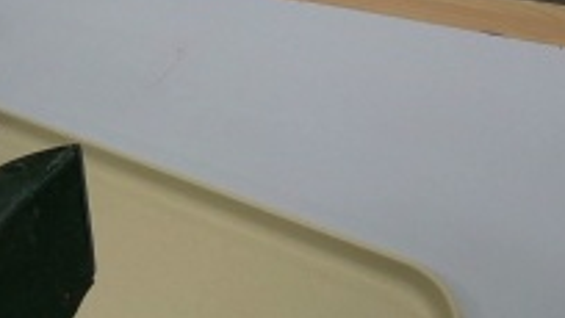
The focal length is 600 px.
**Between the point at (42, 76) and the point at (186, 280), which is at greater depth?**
The point at (42, 76).

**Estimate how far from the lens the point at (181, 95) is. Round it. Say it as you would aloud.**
Thirty-nine centimetres.

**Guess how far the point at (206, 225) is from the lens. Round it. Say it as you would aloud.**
Thirty centimetres.

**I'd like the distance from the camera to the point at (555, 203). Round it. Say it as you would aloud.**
Twenty-nine centimetres.

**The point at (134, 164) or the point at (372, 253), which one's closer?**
The point at (372, 253).

